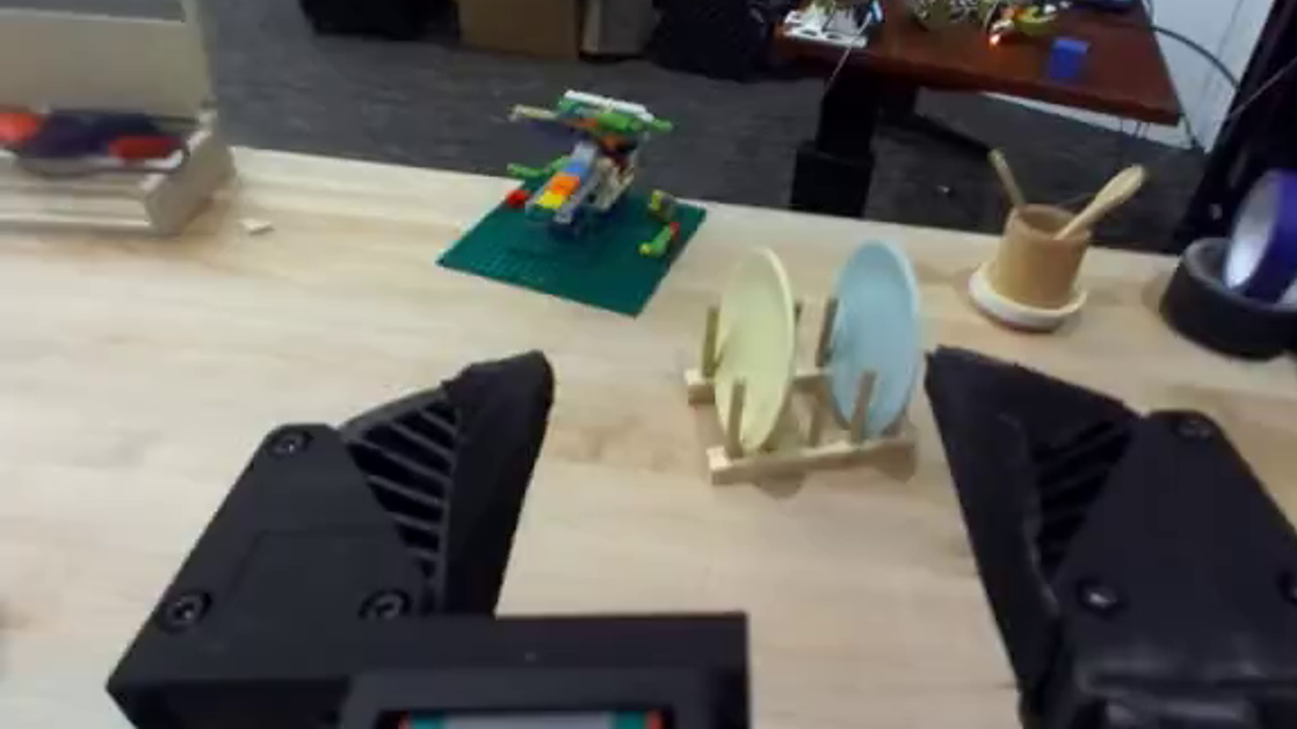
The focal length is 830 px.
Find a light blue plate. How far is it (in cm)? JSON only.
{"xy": [877, 295], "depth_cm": 48.2}
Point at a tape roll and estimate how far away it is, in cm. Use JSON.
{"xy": [1239, 324], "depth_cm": 60.3}
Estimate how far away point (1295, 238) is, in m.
0.574
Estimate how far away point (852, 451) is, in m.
0.488
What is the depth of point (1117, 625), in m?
0.105
